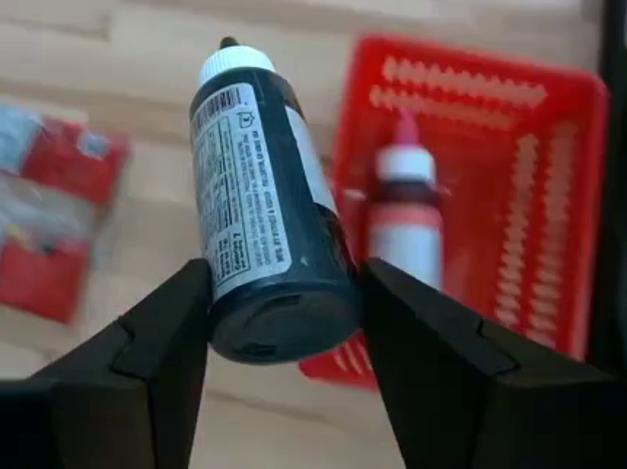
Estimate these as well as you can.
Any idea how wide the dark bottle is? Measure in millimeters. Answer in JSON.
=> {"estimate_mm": 33}
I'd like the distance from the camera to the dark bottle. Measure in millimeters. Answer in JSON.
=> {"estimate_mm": 105}
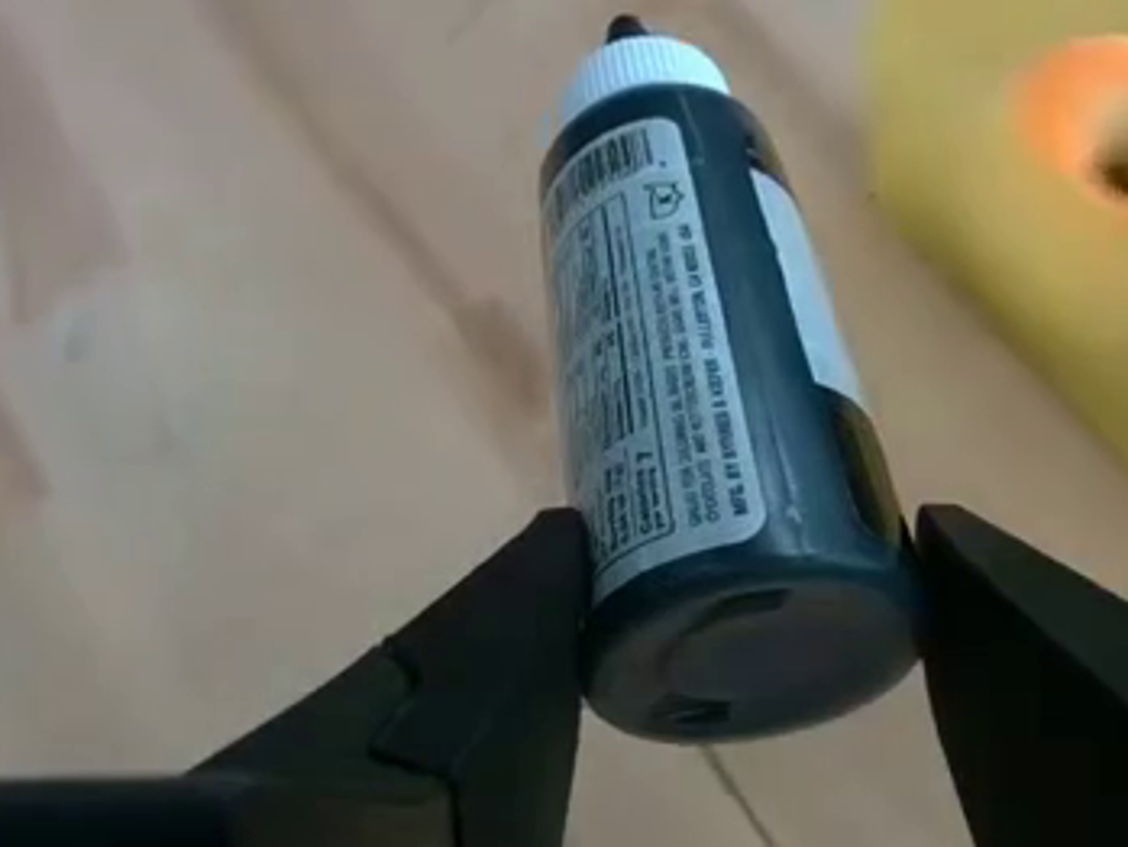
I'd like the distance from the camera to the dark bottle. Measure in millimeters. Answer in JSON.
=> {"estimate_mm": 104}
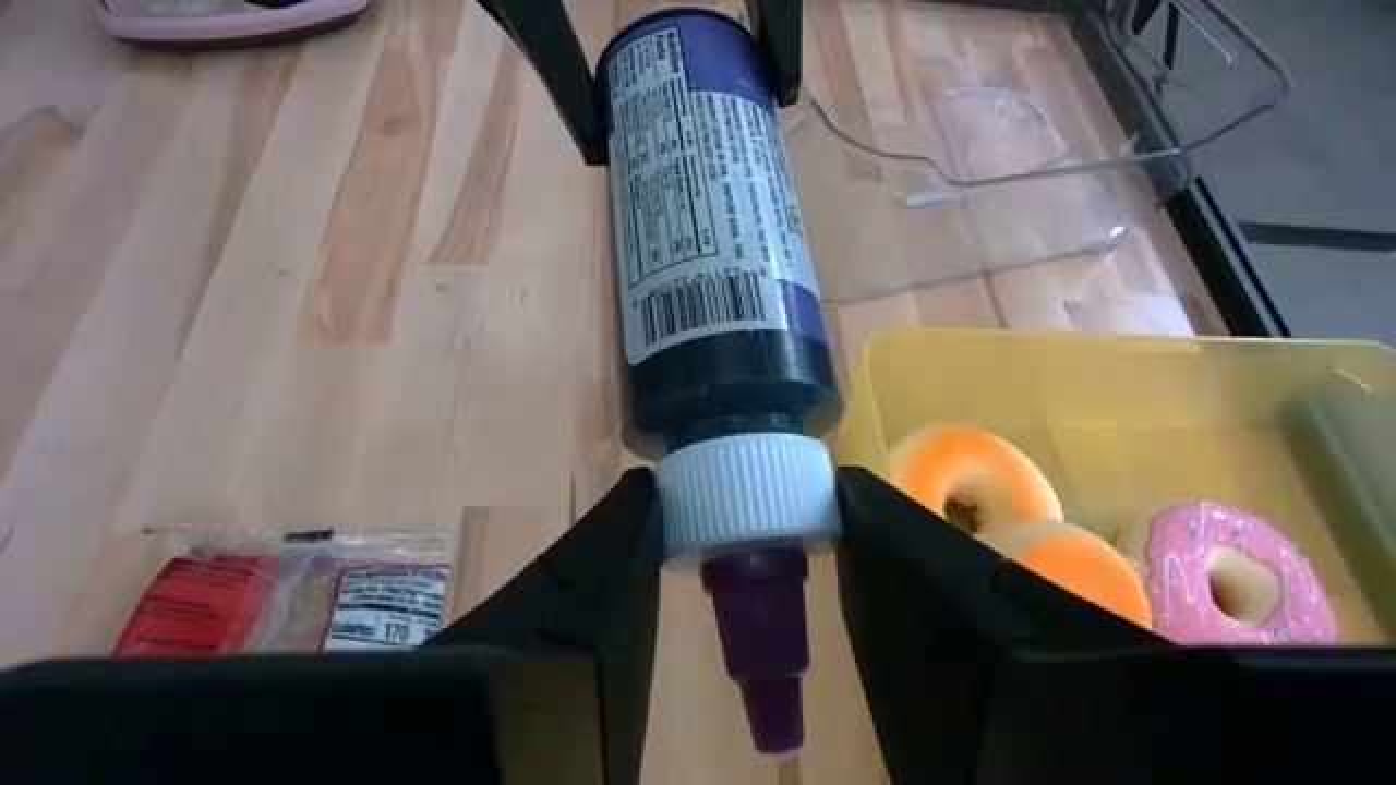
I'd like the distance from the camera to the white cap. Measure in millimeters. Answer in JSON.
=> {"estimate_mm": 91}
